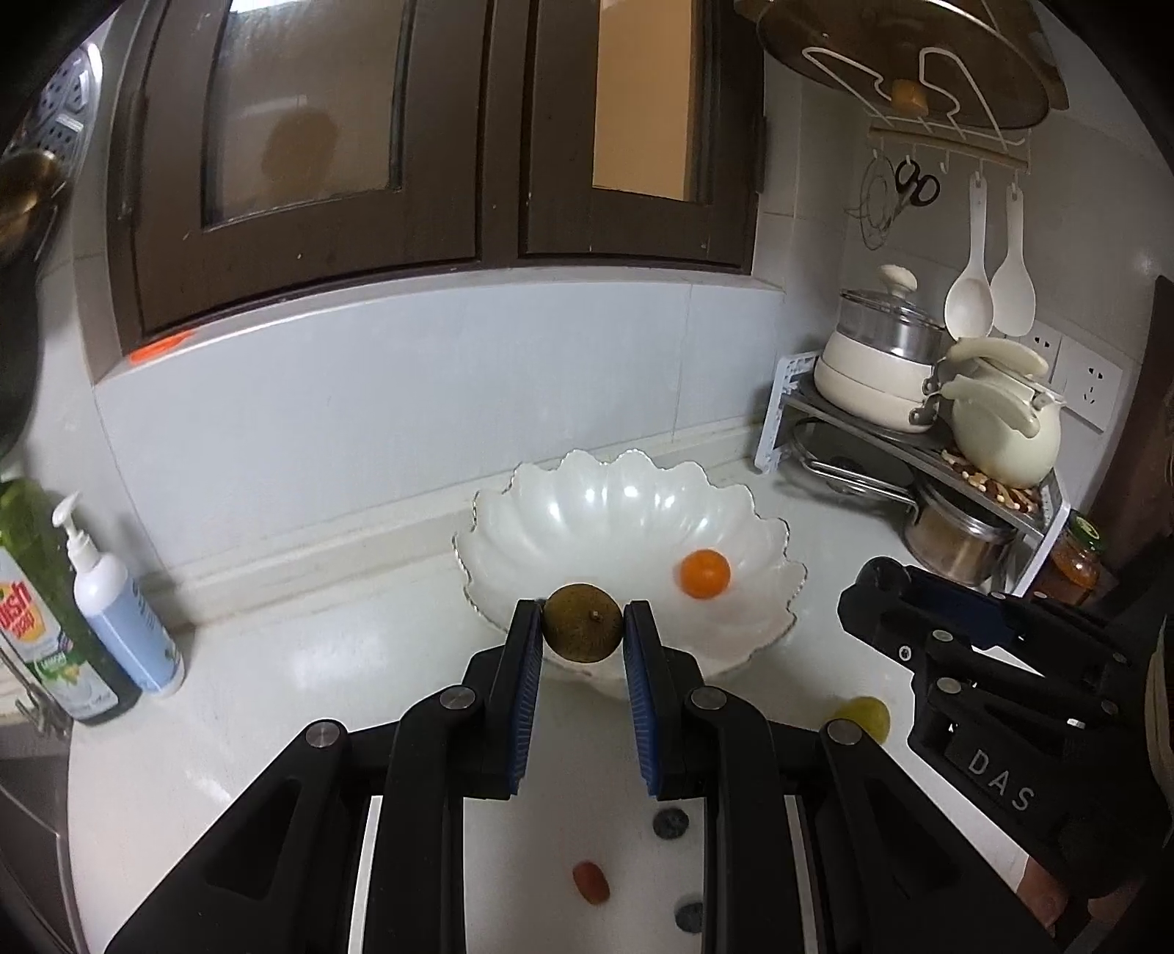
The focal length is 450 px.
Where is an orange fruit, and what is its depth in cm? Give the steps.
Location: (703, 577)
Edges: (704, 549), (704, 599)
Size in the image = 599 - 549 = 50 px
True size: about 4.4 cm
Distance = focal length * true size / size in the image = 450 * 4.4 / 50 = 39.6 cm
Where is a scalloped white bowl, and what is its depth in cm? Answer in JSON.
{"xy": [617, 525], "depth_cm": 46.3}
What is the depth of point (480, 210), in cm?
36.3
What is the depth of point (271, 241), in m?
0.273
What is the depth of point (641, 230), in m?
0.454
